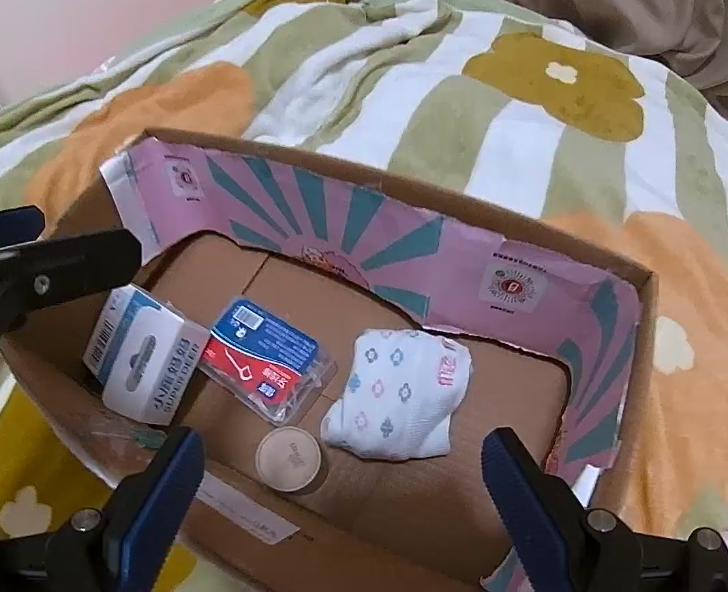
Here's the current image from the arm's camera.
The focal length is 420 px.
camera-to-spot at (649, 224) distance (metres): 0.292
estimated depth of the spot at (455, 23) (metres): 0.575
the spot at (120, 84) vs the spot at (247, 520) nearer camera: spot at (247, 520)
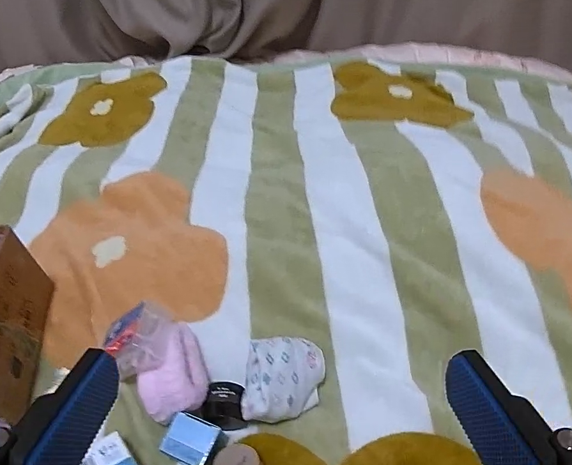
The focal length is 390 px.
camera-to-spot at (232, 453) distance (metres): 0.249
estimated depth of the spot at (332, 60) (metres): 0.759
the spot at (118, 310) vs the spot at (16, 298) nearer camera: spot at (16, 298)
